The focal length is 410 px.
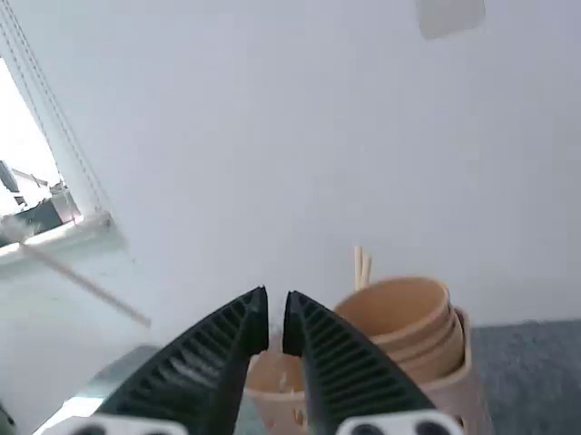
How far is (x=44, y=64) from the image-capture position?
0.635 metres

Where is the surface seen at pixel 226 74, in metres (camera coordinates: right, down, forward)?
(-0.093, -0.184, 0.525)

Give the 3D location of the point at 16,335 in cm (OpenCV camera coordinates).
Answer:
(-66.0, 27.5, 95.7)

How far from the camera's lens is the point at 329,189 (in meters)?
0.535

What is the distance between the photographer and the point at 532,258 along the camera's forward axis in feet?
1.575

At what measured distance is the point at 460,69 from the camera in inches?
16.97

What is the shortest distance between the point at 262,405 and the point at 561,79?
1.336 ft

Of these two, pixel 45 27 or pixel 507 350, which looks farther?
pixel 45 27

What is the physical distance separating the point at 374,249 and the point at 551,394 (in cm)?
24.6

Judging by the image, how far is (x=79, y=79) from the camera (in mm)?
619

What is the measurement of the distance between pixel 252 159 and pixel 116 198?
274 millimetres

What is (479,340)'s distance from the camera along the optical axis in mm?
490

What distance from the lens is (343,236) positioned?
554 mm

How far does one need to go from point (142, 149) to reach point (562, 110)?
54.3cm

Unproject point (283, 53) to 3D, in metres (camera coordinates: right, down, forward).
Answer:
(-0.018, -0.197, 0.488)

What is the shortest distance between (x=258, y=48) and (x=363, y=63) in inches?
5.16

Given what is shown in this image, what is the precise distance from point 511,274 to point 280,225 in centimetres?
30.0

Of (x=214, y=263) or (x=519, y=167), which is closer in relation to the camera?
(x=519, y=167)

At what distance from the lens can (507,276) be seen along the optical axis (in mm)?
498

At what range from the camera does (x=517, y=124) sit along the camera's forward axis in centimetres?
43.2

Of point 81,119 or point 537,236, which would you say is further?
point 81,119
